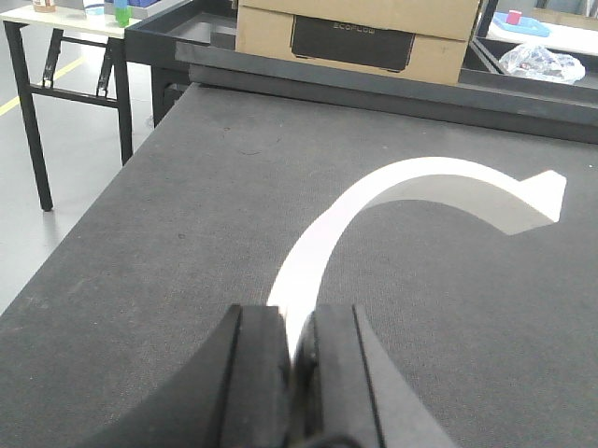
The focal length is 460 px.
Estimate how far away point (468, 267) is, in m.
0.584
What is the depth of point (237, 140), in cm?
80.6
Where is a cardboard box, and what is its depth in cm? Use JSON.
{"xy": [414, 39], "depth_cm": 92.8}
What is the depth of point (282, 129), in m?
0.862
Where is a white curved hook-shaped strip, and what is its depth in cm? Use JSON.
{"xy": [516, 205], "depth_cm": 16.6}
